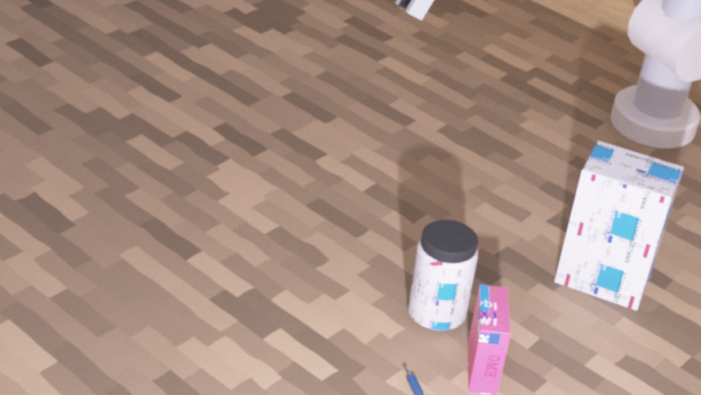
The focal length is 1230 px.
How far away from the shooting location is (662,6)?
162.4cm

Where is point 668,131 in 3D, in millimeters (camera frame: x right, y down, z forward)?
(432, -90, 1670)

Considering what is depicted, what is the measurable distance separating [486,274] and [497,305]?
179 mm

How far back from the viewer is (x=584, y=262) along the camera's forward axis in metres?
1.41

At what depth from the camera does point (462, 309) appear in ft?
4.41

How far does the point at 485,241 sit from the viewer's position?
4.896ft

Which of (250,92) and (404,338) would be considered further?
(250,92)

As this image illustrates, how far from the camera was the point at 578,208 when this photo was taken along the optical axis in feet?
4.51

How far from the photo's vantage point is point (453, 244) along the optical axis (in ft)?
4.27

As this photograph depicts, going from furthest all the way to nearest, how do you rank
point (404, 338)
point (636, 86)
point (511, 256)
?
point (636, 86) → point (511, 256) → point (404, 338)

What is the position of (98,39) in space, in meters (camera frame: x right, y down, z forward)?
(-0.367, -0.230, 1.792)

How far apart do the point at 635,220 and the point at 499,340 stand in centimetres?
23.0

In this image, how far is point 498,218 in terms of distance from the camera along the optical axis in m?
1.53

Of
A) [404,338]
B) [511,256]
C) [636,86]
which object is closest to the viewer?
[404,338]

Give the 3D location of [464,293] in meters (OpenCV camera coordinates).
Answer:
(0.123, 0.103, 1.328)

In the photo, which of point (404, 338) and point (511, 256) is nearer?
point (404, 338)

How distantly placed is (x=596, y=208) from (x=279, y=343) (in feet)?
1.25

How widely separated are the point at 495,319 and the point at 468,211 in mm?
309

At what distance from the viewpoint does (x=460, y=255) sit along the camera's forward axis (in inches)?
50.85

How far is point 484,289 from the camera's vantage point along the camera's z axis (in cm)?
128.3

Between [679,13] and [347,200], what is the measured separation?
49.9 cm

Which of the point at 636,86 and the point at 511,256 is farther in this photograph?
the point at 636,86

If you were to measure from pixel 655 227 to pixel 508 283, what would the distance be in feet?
0.61
